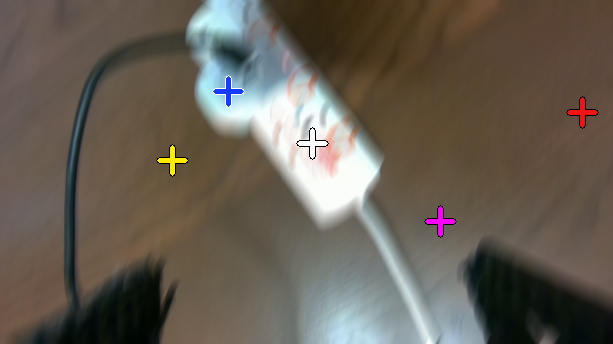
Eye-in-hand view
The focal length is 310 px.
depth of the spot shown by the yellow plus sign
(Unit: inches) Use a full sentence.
In camera coordinates, the spot shown by the yellow plus sign has a depth of 11.9 inches.
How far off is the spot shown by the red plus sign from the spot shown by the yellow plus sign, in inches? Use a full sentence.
In the real scene, the spot shown by the yellow plus sign and the spot shown by the red plus sign are separated by 13.7 inches, point to point.
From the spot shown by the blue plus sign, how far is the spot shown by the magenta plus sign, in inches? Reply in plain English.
Straight-line distance, the spot shown by the blue plus sign to the spot shown by the magenta plus sign: 7.8 inches.
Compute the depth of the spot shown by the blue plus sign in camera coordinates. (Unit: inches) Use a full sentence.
The spot shown by the blue plus sign is at a depth of 8.9 inches.
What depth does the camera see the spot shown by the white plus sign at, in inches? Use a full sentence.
The distance from the camera to the spot shown by the white plus sign comes out to 9.8 inches.
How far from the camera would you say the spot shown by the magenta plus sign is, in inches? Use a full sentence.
The spot shown by the magenta plus sign sits 10.0 inches from the camera.
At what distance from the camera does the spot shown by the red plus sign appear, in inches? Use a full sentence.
The distance from the camera to the spot shown by the red plus sign is 9.2 inches.
